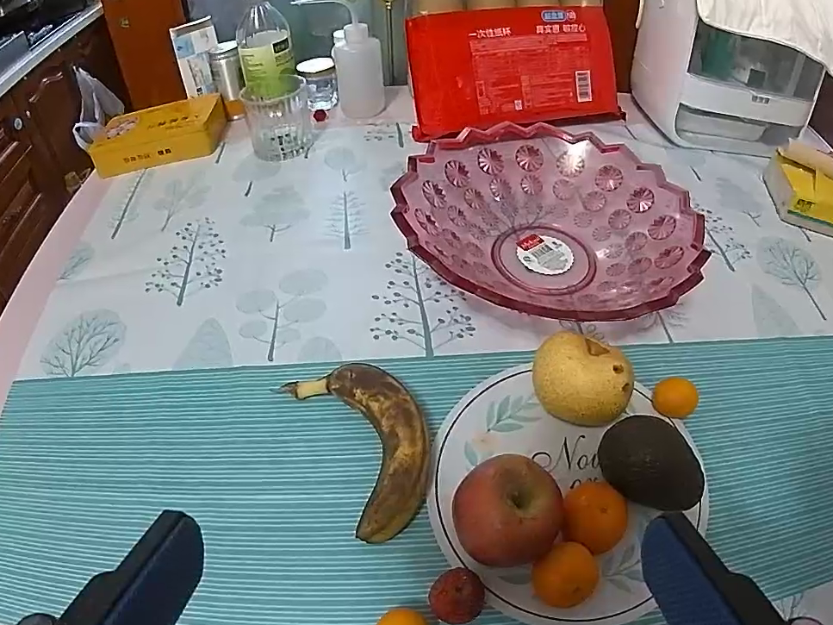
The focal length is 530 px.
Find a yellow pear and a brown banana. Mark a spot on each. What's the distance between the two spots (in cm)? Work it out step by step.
Yellow pear: at (585, 379), depth: about 33.3 cm
Brown banana: at (365, 387), depth: about 36.8 cm
Difference across the image: about 14.5 cm
Depth difference = 36.8 - 33.3 = 3.5 cm
Distance = sqrt(difference across the image^2 + depth difference^2) = sqrt(14.5^2 + 3.5^2) = 14.9 cm
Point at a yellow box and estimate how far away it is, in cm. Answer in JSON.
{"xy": [178, 130], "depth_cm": 58.5}
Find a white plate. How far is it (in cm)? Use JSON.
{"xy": [499, 415], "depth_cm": 38.2}
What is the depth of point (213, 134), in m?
0.617
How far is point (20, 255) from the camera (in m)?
1.243
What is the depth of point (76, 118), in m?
1.447
